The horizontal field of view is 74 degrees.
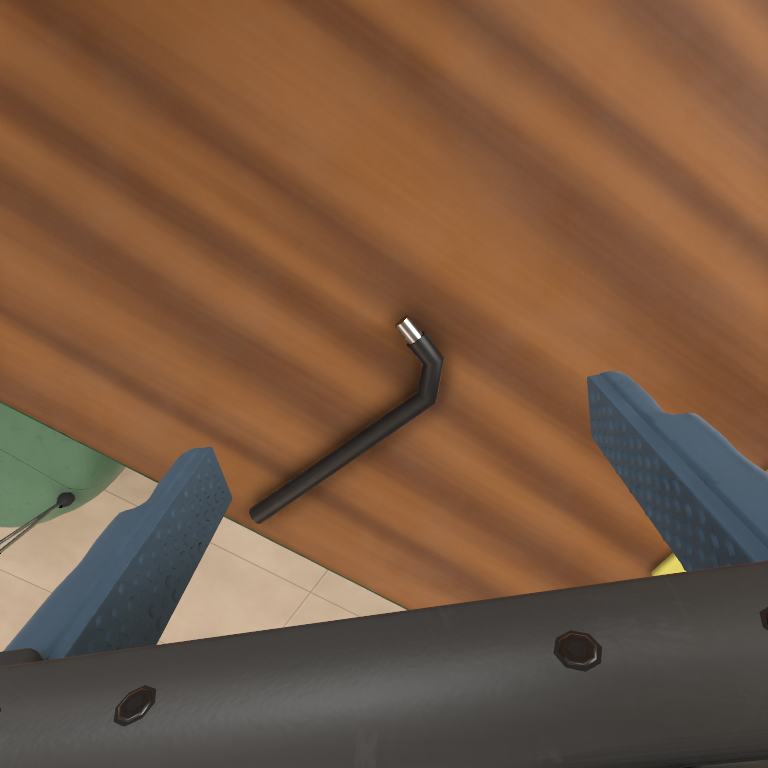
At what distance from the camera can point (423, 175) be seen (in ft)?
0.777

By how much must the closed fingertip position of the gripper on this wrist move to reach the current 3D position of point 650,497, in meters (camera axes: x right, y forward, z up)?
(0.053, -0.042, -0.007)

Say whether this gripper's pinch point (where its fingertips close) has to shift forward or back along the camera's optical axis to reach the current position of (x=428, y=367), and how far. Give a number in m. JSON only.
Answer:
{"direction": "forward", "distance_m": 0.110}

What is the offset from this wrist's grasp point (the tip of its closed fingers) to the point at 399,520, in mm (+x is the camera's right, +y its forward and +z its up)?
(5, 163, -68)

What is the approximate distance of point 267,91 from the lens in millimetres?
226

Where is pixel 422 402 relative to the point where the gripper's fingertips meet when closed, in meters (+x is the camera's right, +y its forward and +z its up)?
(0.016, 0.118, 0.007)

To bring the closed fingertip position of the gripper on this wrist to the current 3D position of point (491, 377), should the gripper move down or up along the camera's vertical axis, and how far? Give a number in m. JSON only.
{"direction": "up", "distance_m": 0.021}

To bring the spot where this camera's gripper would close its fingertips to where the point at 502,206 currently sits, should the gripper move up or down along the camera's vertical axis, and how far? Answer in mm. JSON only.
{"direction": "up", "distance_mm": 101}

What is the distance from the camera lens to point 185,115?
0.231 meters

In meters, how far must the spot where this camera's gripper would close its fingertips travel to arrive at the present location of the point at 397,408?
0.124

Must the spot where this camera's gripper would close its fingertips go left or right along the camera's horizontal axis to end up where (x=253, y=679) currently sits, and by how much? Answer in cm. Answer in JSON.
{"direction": "left", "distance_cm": 1.9}

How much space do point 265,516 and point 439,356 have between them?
0.468ft

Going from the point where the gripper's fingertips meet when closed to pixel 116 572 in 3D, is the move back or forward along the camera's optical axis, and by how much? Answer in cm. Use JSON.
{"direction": "back", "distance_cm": 4.6}

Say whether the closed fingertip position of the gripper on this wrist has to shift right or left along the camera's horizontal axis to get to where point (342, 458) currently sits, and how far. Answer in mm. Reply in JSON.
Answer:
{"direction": "left", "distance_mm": 28}

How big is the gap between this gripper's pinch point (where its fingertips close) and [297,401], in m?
0.144

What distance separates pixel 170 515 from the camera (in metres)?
0.126

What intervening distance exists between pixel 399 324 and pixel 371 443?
0.069m

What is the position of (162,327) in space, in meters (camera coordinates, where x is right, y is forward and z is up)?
(-0.118, 0.271, 0.030)

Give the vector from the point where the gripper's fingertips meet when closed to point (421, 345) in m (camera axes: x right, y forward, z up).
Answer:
(0.015, 0.105, 0.037)
